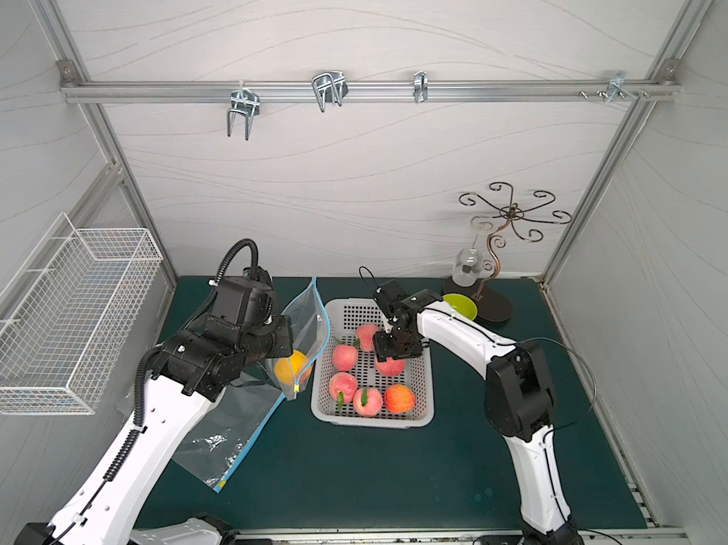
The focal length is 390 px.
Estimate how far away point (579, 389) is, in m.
0.999
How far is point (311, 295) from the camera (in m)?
0.772
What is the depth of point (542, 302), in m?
1.184
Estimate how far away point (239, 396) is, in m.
0.966
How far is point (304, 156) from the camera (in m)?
0.954
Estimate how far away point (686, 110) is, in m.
0.790
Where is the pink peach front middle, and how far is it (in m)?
(368, 401), 0.891 m
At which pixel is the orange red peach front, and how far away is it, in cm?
(399, 399), 90.3 cm
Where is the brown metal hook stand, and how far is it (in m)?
(490, 302), 1.149 m
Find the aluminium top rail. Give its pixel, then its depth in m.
(582, 91), 0.801 m
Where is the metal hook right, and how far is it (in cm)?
(616, 86), 78.0 cm
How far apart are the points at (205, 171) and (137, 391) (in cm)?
72.8
